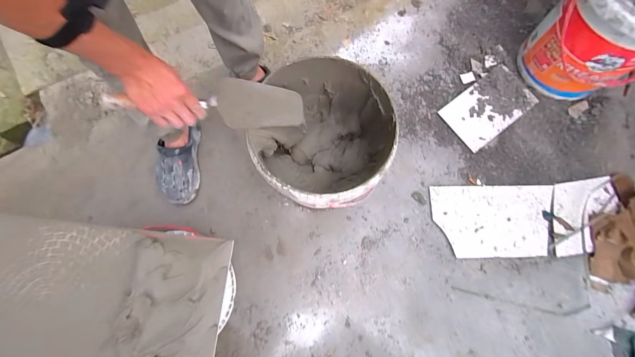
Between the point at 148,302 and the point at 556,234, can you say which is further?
the point at 556,234

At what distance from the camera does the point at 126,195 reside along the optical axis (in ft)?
2.877

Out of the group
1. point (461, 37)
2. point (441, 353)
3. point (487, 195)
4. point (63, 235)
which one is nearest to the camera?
point (63, 235)

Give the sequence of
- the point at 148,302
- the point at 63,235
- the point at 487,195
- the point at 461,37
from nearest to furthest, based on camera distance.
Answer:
the point at 148,302
the point at 63,235
the point at 487,195
the point at 461,37

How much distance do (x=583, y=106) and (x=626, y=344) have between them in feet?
2.396

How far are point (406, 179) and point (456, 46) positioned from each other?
536 mm

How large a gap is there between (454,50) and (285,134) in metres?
0.764

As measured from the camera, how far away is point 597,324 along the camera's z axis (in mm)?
826

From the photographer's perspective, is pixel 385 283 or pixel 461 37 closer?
pixel 385 283

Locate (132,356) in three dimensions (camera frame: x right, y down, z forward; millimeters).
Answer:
(-299, 287, 466)

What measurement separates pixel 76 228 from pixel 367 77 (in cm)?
63.7

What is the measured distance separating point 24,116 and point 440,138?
2.165 meters

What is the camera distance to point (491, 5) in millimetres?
1090

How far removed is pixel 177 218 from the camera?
86.0cm

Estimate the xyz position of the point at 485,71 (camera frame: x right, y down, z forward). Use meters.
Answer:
(0.582, -0.370, 1.000)

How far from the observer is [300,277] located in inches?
33.19

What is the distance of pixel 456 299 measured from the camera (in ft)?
2.746

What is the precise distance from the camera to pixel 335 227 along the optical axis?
881 millimetres

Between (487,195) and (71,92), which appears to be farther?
(71,92)

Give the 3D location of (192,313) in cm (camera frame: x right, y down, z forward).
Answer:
(-20.9, 22.5, 48.2)

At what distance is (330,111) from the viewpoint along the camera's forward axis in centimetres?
81.1

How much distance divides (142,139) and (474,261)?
3.556ft

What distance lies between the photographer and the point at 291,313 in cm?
82.2
